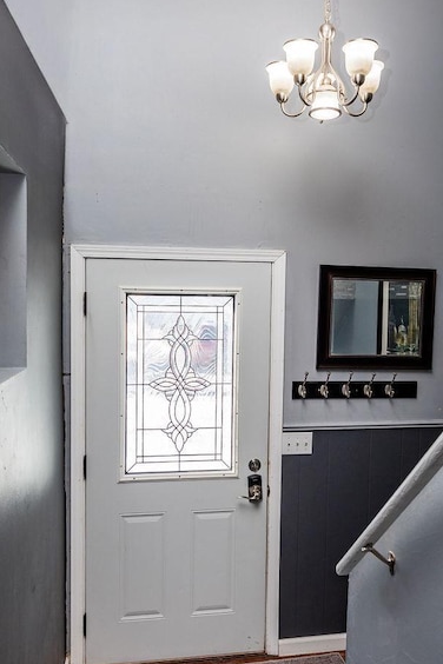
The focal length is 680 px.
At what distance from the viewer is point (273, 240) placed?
11.5 feet

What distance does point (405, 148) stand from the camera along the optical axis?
3641mm

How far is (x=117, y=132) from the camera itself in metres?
3.38

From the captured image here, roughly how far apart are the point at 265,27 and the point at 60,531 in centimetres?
267

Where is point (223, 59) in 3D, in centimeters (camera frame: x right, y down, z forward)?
(1, -134, 345)

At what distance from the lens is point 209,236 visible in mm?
3451

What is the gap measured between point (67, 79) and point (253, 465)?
2092 millimetres

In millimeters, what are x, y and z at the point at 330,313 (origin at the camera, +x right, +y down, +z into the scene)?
(568, -92, 3543)

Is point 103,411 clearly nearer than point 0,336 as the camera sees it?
No

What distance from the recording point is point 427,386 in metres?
3.68

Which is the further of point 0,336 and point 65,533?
point 65,533

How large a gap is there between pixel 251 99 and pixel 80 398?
5.61ft

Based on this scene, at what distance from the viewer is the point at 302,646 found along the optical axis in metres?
3.54

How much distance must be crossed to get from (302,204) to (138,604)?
221 cm

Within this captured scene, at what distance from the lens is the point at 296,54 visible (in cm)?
280

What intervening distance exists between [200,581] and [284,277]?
163 centimetres

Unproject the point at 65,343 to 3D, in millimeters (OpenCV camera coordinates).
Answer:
(-754, 58, 3335)

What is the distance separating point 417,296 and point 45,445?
82.5 inches

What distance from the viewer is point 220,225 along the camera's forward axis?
3460 millimetres

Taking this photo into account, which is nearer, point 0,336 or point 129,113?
point 0,336

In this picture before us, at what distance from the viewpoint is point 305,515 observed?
140 inches
